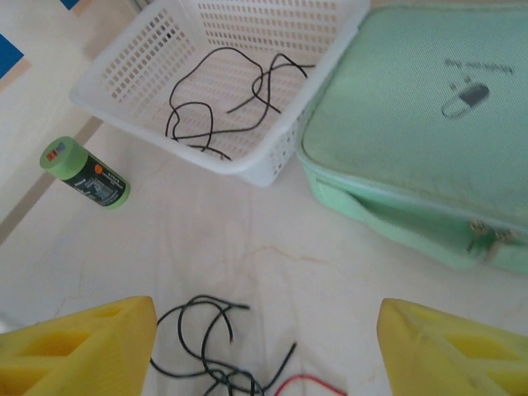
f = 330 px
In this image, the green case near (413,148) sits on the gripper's right.
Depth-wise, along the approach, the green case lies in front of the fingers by 18.3 centimetres.
